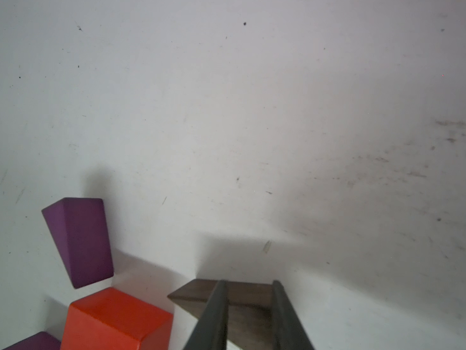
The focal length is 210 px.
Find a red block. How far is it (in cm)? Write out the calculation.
Pixel: (118, 329)
Opposite edges: (65, 325), (171, 325)
Apparent span = 171 - 65 = 106 px
Actual span: about 6.5 cm
Depth = focal length * actual span / apparent span = 210 * 6.5 / 106 = 12.9 cm
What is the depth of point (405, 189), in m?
0.11
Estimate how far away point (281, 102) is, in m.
0.14
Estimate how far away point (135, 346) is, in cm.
11.7
